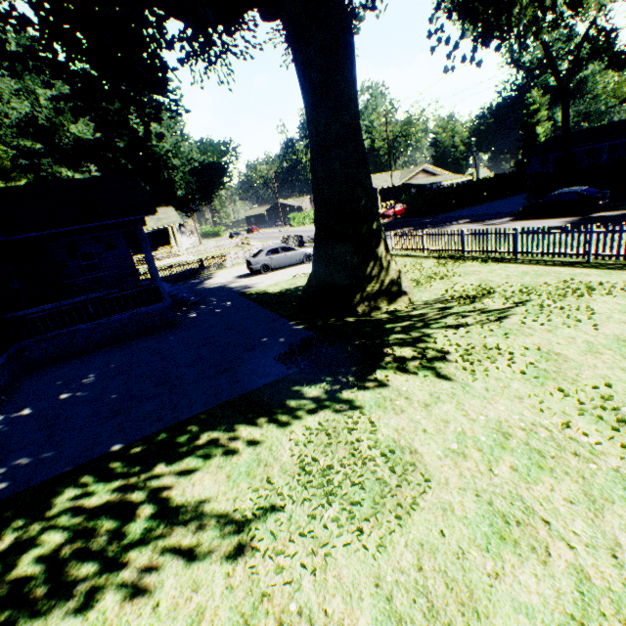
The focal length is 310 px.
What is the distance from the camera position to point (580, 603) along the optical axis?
2.73 metres

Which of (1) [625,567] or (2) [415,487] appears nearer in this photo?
(1) [625,567]

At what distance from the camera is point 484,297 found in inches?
383

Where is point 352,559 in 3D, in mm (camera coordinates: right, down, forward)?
(428, 2671, 3385)

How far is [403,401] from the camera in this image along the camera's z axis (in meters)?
5.75

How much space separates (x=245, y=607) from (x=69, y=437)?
5.65 meters

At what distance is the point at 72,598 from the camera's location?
3.53 meters

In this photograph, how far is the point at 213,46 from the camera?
16.5 meters

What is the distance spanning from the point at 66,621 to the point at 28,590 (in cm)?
84

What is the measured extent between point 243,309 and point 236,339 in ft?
11.5

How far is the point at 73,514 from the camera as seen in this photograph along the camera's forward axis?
4648mm

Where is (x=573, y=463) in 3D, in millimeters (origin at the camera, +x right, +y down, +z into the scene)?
(3320, 1912, 3986)

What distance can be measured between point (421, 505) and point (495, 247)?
13.5m

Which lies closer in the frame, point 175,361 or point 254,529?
point 254,529

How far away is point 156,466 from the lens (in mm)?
5320

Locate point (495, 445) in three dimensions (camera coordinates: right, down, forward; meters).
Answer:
(2.60, 1.89, 4.46)

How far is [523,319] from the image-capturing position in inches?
314

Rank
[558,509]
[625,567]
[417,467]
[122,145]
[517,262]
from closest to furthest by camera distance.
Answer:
[625,567] → [558,509] → [417,467] → [517,262] → [122,145]

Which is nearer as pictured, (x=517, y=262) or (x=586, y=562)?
(x=586, y=562)

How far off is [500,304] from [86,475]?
10520mm

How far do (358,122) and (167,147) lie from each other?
31917 mm

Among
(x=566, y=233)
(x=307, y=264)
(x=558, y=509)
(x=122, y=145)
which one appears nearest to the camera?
(x=558, y=509)

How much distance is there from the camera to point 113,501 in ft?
15.6
